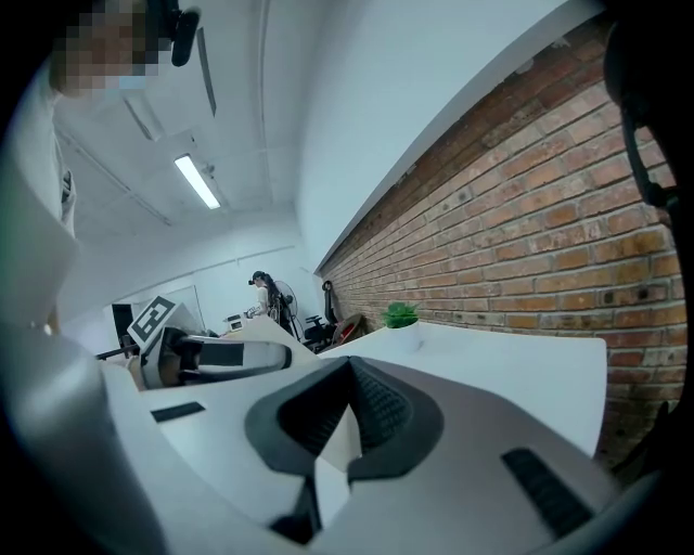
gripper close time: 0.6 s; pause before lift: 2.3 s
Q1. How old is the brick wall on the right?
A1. Can't tell from the photo

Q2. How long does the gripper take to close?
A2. 0.6 s

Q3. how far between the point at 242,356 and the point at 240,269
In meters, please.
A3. 3.68 meters

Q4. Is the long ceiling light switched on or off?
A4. Switched on

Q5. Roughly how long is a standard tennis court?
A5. A standard tennis court is about 23.8 metres long.

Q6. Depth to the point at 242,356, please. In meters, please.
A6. 0.12 meters

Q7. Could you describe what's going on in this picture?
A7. A gripper's jaws are in the foreground of a white room with a brick wall, a small green plant on a white table, and people in the room.

